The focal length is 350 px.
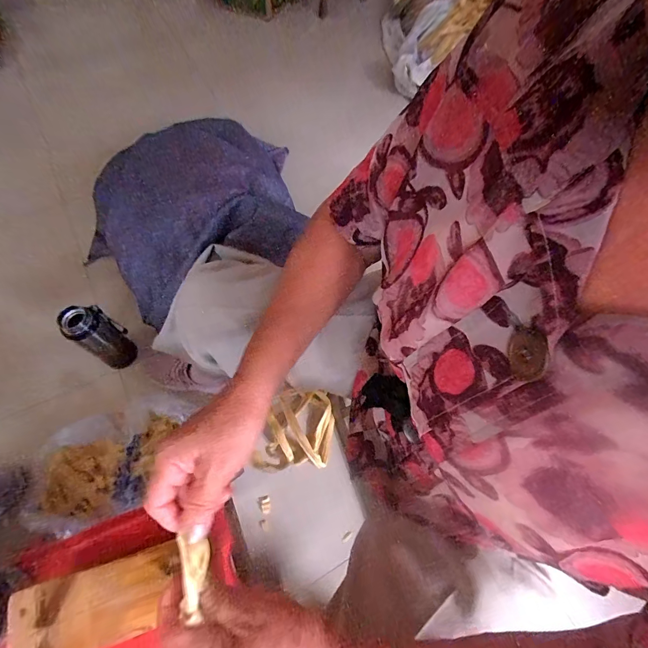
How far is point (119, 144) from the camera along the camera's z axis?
207.3cm

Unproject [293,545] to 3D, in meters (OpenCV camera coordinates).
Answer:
(-0.061, 0.448, 0.710)

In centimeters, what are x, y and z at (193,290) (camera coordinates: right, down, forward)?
(-15.4, -3.9, 41.4)

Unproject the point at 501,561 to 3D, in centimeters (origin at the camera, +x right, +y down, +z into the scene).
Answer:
(17.6, 23.6, 34.8)

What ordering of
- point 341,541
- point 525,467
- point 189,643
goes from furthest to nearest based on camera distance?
point 341,541 → point 189,643 → point 525,467

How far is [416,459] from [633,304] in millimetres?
235

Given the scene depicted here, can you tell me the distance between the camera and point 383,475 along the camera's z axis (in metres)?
0.410

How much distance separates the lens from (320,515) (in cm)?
74.2

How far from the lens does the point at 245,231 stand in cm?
80.5

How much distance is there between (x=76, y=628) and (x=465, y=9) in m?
1.750

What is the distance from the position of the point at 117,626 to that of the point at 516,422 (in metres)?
0.350

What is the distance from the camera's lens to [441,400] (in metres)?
0.251

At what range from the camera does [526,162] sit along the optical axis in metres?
0.173

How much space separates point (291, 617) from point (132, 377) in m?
0.770

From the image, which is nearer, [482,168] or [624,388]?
[624,388]

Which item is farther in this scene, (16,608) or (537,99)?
(16,608)

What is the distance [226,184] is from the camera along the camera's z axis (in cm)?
83.8

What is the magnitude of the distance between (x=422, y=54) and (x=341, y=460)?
1.366 meters

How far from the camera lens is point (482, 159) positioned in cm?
21.5

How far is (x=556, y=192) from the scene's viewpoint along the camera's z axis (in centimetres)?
16.5

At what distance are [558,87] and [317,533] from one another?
794 millimetres

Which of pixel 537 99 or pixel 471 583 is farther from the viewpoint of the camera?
pixel 471 583

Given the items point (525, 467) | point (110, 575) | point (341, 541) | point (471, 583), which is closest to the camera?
point (525, 467)
